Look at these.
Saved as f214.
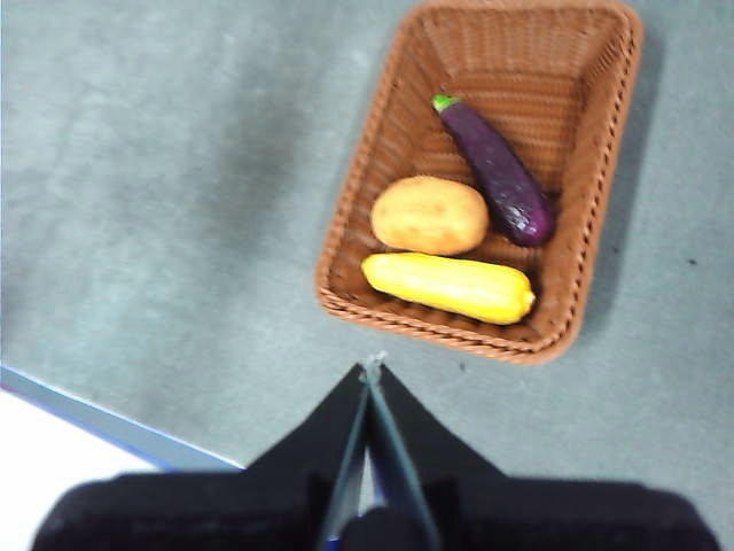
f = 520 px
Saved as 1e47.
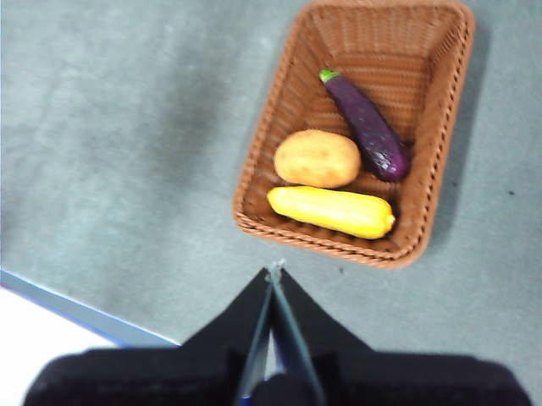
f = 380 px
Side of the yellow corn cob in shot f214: right.
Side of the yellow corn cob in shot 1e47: right.
